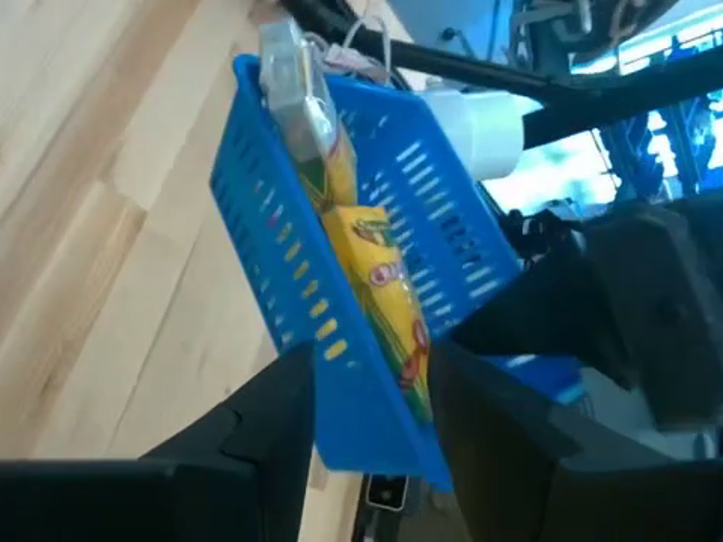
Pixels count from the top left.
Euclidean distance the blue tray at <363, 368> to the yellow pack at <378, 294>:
4.1 cm.
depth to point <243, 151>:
16.8 cm.
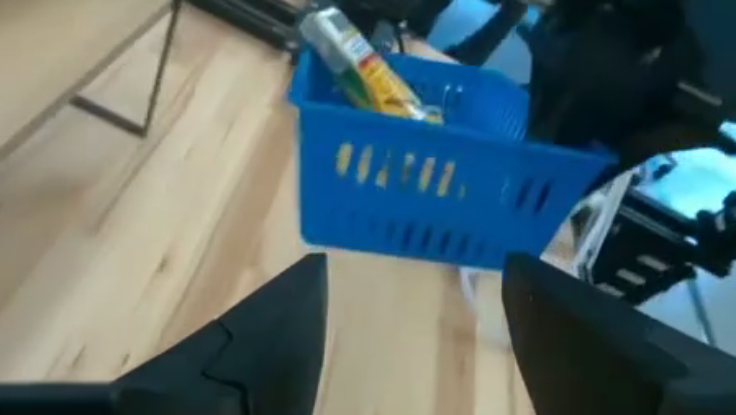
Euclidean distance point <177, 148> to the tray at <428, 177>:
34.8 cm.
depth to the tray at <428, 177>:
18.3 cm.
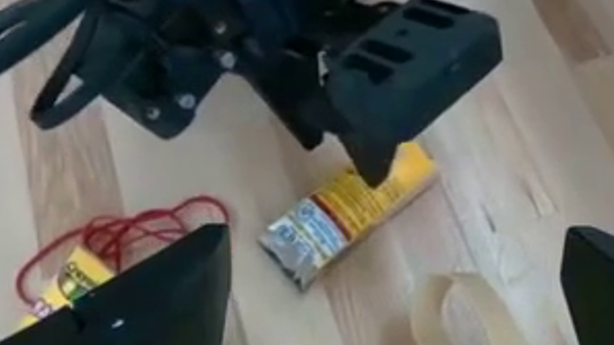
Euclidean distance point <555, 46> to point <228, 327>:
24.6 cm.
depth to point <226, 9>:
22.9 cm.
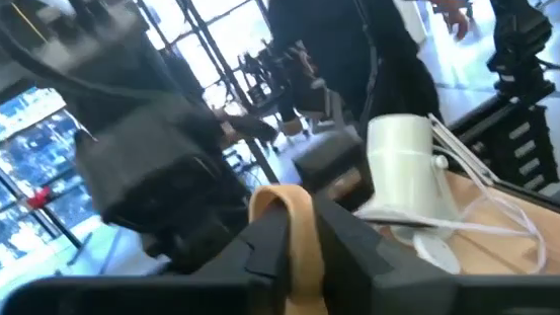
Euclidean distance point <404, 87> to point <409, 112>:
4.5 cm.
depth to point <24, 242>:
392.2 cm.
